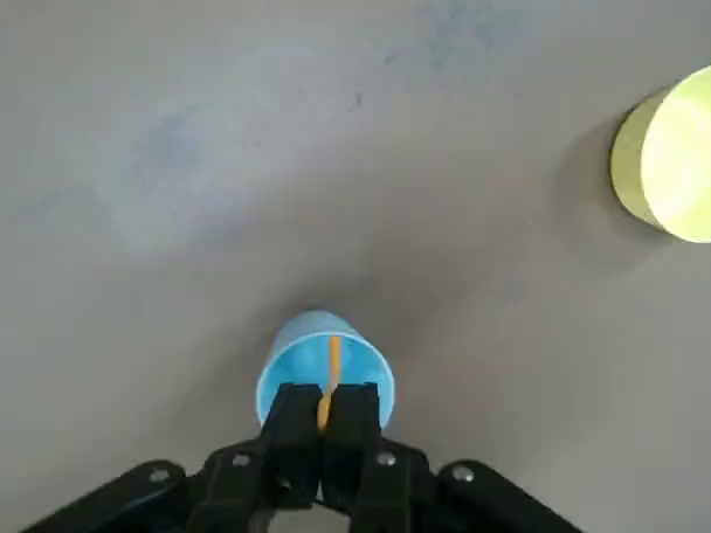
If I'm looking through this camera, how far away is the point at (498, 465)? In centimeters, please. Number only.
37.7
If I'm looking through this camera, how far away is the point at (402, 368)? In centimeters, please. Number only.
34.5
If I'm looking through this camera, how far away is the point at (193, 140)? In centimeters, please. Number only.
29.0
